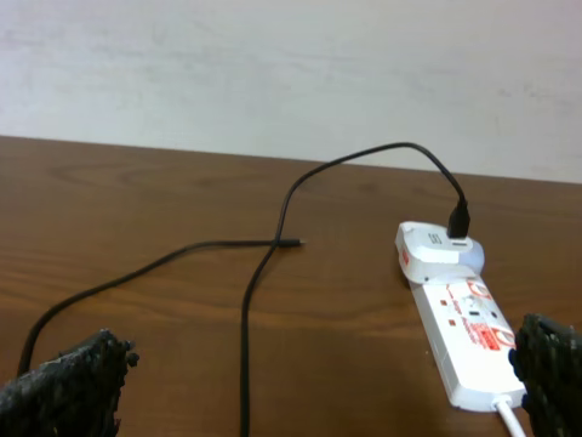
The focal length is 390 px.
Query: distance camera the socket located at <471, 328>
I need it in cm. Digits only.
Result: 29
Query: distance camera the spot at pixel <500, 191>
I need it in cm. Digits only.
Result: 55
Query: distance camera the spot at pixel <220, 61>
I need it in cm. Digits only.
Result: 55
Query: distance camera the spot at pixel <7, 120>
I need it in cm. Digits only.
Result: 62
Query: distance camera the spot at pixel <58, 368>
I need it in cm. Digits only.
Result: 8
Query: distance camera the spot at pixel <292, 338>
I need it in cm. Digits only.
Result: 31
